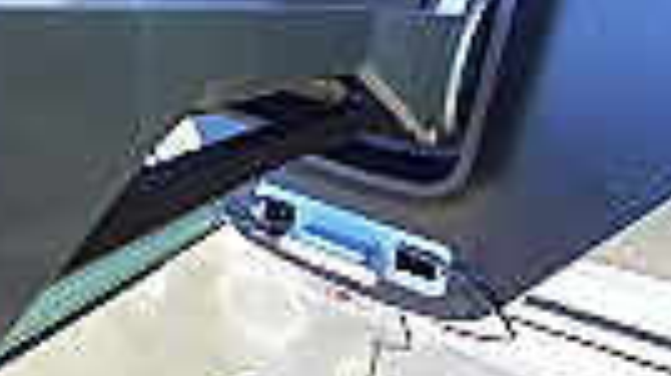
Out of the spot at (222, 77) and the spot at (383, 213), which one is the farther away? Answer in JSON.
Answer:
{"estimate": "spot at (383, 213)"}
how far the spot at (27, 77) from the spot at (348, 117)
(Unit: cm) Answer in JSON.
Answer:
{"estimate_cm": 18.4}
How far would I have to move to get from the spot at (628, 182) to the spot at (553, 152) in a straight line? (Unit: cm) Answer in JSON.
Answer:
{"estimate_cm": 6.0}
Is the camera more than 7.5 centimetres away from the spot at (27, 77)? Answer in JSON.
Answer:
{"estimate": true}
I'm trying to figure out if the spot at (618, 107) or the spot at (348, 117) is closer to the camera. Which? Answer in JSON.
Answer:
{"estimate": "spot at (348, 117)"}
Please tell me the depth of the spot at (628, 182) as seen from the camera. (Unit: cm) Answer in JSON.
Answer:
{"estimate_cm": 35.1}
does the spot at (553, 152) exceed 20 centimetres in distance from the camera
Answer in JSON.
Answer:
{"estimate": true}
